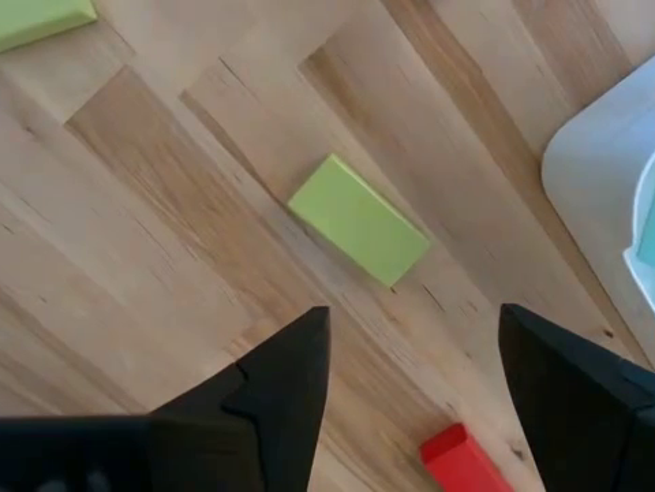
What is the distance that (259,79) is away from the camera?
19.3 centimetres

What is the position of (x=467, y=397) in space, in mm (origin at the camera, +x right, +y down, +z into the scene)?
(79, 86, 243)

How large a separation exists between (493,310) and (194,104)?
0.176m

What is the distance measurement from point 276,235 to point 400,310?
0.242ft

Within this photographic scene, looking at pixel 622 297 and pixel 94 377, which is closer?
pixel 622 297

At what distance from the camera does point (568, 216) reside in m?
0.198

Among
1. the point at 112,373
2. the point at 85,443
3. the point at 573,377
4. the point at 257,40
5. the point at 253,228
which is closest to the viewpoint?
the point at 85,443

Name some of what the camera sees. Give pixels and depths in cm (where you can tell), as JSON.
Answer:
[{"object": "clear bin", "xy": [588, 179]}, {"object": "yellow-green block", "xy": [359, 220], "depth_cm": 19.6}]

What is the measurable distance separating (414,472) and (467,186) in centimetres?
17.1

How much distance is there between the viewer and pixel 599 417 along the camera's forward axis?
0.061 m

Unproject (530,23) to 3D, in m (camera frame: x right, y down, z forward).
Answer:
(0.090, -0.099, 0.187)

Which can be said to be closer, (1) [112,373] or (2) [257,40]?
(2) [257,40]

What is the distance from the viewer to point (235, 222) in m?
0.212

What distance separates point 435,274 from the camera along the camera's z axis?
22.1 cm

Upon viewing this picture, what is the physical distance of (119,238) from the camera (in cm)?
21.3

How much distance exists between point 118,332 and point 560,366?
211 mm

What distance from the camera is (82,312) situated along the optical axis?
22.4 centimetres

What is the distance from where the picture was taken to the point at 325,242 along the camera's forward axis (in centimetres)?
21.6
